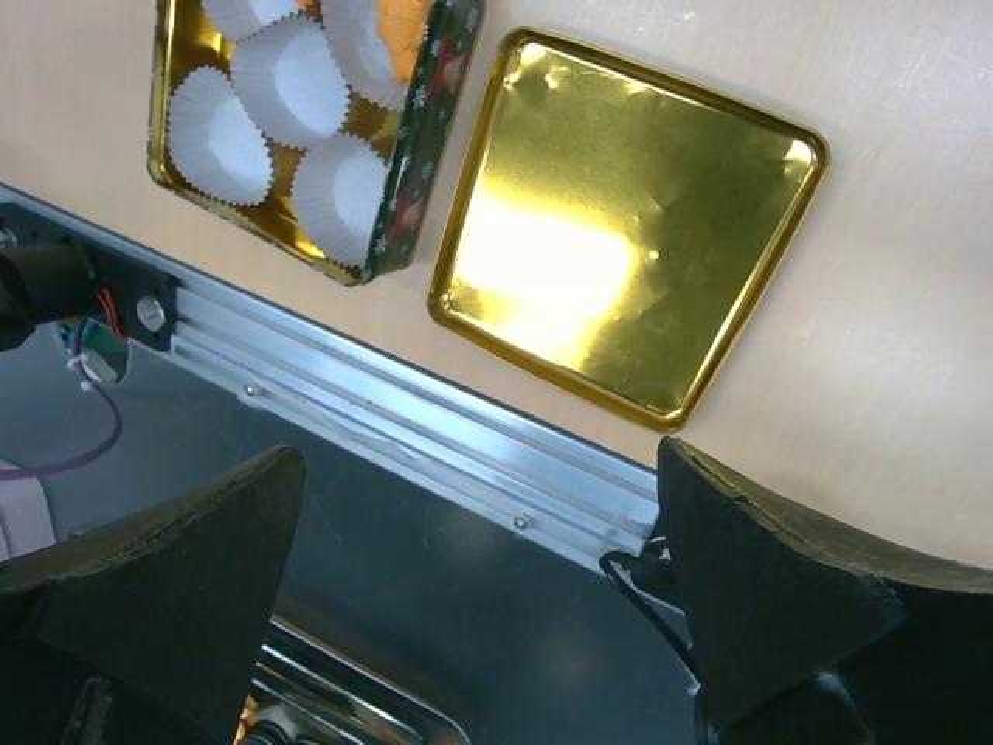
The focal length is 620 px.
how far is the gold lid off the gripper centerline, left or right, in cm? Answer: 7.3 centimeters to the right.
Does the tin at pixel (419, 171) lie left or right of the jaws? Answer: Left.
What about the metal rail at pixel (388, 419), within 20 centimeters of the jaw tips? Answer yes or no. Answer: No.
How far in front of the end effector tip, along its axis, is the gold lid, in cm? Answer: 19.5 centimeters.
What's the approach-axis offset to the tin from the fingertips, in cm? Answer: 22.8 centimeters.
